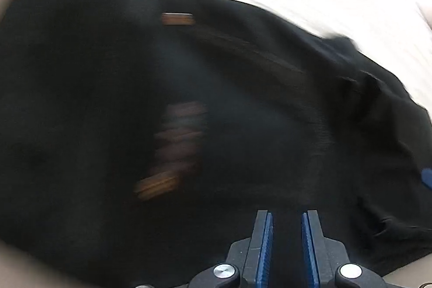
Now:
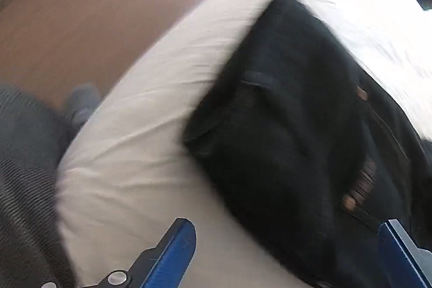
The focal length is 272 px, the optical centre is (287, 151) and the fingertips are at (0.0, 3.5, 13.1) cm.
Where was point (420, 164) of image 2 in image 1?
[327, 69]
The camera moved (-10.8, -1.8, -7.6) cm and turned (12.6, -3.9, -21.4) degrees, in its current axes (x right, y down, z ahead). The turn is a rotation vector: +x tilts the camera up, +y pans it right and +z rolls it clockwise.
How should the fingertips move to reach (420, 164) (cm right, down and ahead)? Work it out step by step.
In image 1: (327, 69)
Lens distortion: too large to triangulate
Depth ≈ 32.2 cm
Right of the camera ≈ 17.2 cm
Down from the camera ≈ 1.8 cm
Offset = (right, down, depth) − fingertips = (17.2, 1.8, 32.2) − (0.0, 3.5, 13.1) = (17.2, -1.7, 19.1) cm
If I closed now, would that point be between the fingertips? no
